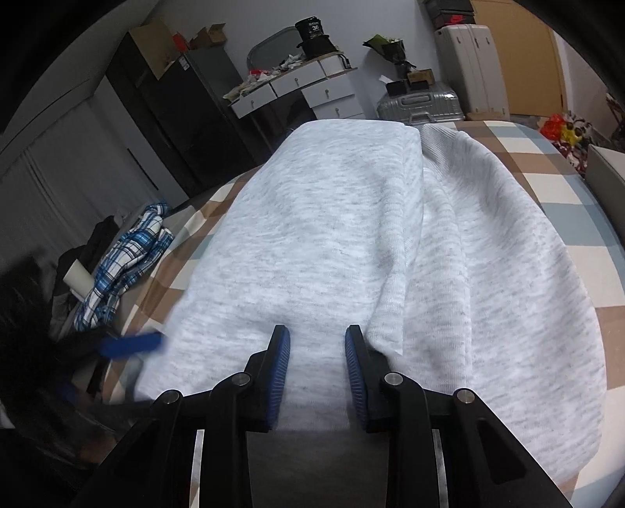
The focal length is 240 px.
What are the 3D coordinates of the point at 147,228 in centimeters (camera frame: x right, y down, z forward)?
(-34.8, -8.8, 39.0)

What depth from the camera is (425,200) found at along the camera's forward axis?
155mm

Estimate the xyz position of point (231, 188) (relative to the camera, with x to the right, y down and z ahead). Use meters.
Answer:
(-0.218, -0.202, 0.541)

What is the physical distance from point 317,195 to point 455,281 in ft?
0.365

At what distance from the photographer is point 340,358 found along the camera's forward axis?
0.385 ft

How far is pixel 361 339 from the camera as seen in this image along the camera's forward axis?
10.9 cm

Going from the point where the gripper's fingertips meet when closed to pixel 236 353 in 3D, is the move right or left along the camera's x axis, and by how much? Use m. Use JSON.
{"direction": "left", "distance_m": 0.053}

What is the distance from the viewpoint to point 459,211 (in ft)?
0.545

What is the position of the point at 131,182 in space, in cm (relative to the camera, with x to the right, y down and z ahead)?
(-261.2, -122.7, 240.9)

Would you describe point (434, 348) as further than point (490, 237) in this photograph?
No

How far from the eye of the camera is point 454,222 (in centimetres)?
13.7

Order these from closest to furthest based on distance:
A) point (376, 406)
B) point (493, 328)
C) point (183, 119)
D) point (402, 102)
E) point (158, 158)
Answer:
point (376, 406) < point (493, 328) < point (402, 102) < point (183, 119) < point (158, 158)

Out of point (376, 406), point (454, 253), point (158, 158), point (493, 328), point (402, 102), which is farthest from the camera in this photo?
point (158, 158)

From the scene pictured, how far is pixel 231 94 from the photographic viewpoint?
1.470m

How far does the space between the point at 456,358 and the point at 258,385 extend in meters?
0.086

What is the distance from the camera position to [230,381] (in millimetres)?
78

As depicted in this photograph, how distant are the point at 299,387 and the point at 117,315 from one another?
397 millimetres

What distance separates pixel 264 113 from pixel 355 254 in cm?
219.3

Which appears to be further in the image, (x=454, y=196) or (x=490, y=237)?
(x=454, y=196)

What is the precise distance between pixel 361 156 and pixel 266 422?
0.174m

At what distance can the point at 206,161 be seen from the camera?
2090 millimetres

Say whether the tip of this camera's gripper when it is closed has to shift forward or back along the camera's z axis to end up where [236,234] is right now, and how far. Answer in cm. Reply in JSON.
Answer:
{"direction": "forward", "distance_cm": 6.6}

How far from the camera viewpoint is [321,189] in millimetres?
172

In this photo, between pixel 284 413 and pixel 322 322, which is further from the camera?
pixel 322 322

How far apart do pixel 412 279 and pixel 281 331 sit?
0.252ft

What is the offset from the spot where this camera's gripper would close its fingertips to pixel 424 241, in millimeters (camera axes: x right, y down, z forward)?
(63, -55, 8)

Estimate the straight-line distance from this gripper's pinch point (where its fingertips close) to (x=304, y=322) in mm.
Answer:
13
